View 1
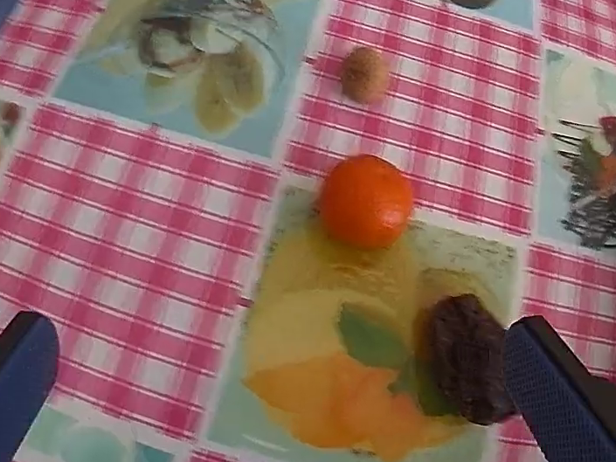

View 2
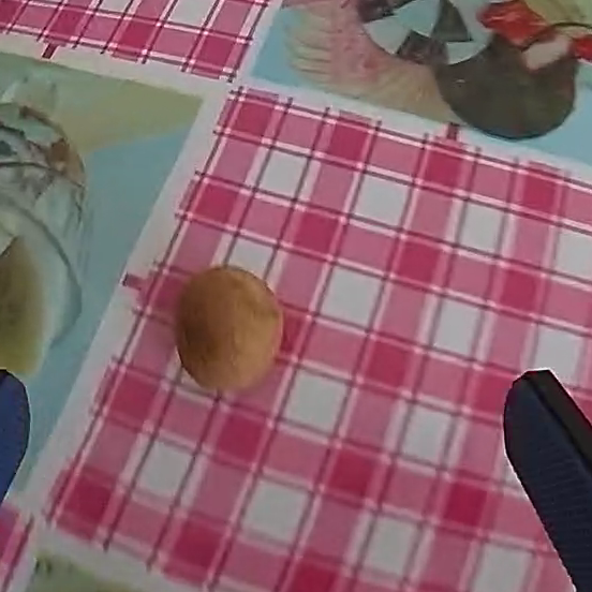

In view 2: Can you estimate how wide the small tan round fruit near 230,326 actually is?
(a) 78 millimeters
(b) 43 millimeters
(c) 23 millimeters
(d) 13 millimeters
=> c
